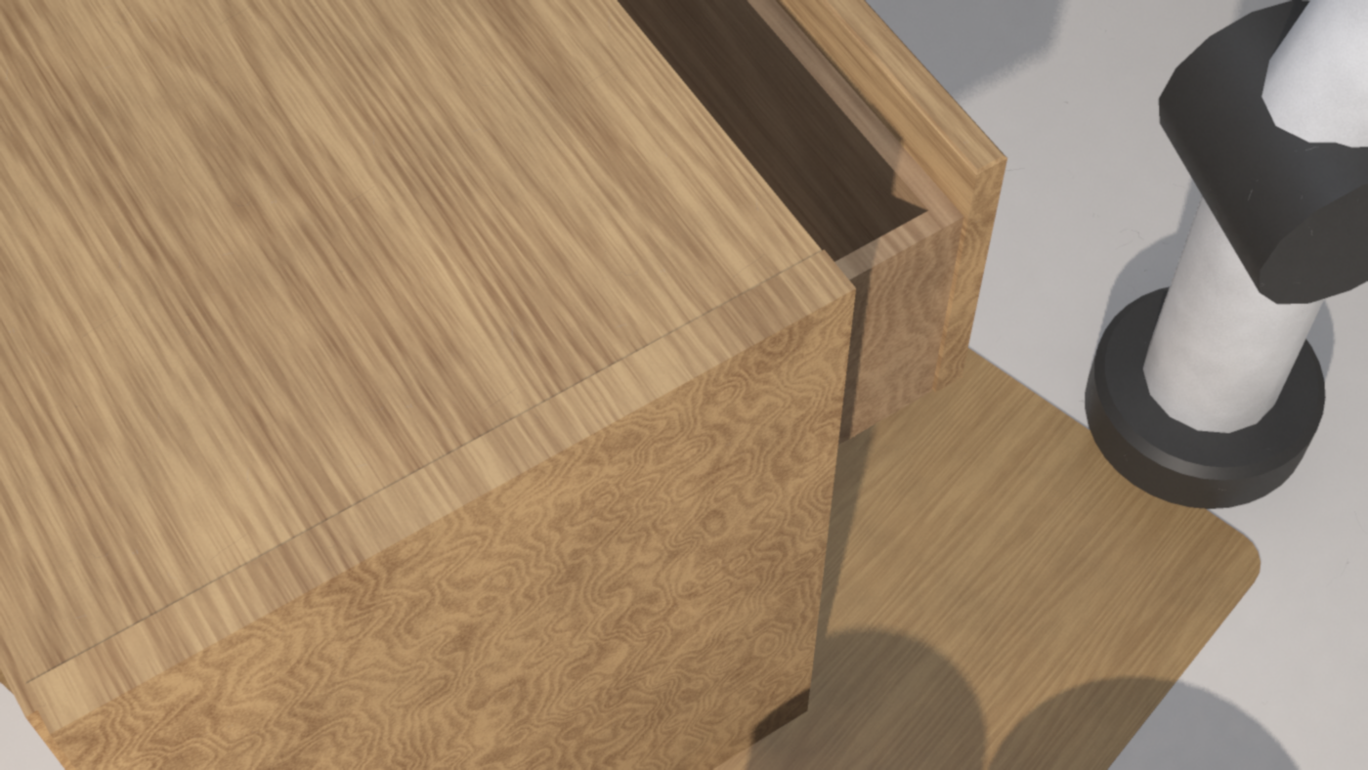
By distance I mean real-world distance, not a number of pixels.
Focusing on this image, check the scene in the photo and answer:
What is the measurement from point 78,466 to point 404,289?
0.335ft

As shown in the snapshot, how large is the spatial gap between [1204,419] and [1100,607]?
92 millimetres

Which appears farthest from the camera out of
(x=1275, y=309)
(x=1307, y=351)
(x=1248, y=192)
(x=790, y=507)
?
(x=1307, y=351)

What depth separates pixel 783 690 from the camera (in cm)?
82.2

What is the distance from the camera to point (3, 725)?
862 mm

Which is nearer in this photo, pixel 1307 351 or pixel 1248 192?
pixel 1248 192

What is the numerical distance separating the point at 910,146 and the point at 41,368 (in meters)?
0.277

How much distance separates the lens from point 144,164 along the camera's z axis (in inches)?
24.08

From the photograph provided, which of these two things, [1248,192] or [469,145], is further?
[1248,192]

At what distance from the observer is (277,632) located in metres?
0.547

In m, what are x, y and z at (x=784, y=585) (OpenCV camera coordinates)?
(0.036, 0.072, 0.734)

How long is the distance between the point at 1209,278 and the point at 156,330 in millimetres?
424

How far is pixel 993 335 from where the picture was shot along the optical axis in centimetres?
95.7

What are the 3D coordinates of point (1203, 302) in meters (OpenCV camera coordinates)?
(0.208, -0.033, 0.822)

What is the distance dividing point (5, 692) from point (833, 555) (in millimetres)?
358

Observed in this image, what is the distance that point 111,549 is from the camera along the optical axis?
1.792ft

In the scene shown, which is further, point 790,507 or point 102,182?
point 790,507

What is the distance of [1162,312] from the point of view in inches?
34.39

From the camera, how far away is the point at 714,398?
588 millimetres

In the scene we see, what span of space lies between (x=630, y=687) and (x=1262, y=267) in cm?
27.2

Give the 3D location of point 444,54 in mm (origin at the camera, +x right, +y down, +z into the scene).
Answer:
(-74, -102, 632)

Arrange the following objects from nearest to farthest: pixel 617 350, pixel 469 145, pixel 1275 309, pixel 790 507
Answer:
pixel 617 350, pixel 469 145, pixel 790 507, pixel 1275 309

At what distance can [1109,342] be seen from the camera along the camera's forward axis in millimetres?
912
